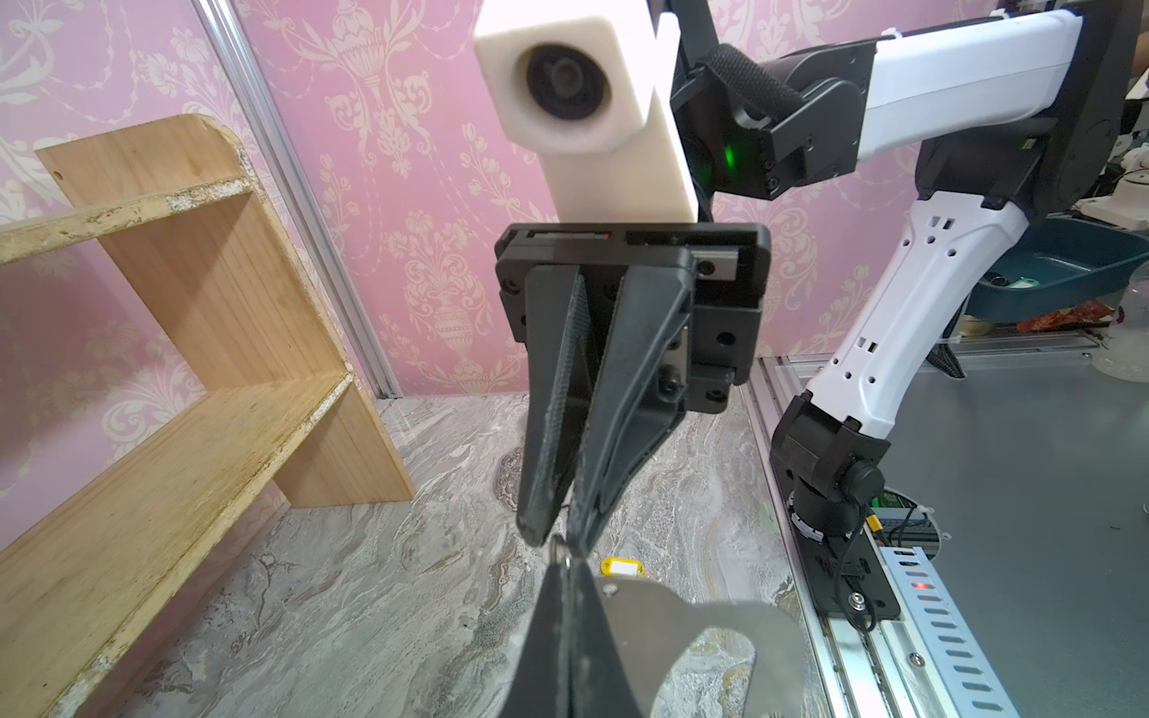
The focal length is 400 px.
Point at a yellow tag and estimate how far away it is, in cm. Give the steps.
Pixel: (616, 566)
Edges: (601, 566), (644, 568)
Size in the image = sqrt((644 - 601)^2 + (568 - 566)^2) = 43 px
Real size: about 4.8 cm
Depth = focal length * real size / size in the image = 400 * 4.8 / 43 = 44.7 cm
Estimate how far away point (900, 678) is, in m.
0.334
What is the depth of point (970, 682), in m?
0.324
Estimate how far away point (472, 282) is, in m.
0.746
